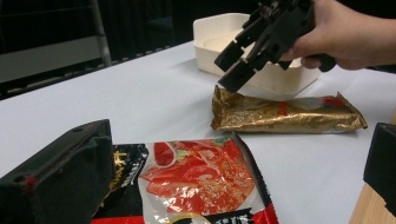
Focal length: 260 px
The distance of the spot at pixel (277,133) from the gold packet near (284,113) is about 0.03 meters.
The distance of the spot at pixel (329,208) from the spot at pixel (317,24) is about 0.19 meters.
The distance of the spot at pixel (223,41) from the spot at pixel (167,138) is about 0.27 meters.
The distance of the spot at pixel (216,97) from the spot at pixel (349,193) is about 0.19 meters.
In camera coordinates, the gold packet near (284,113) has a depth of 0.31 meters.
Comparing the spot at pixel (223,41) with the spot at pixel (167,138), the nearer to the camera is the spot at pixel (167,138).
Between the spot at pixel (216,97) and the spot at pixel (349,193), the nearer to the camera turns out to be the spot at pixel (349,193).
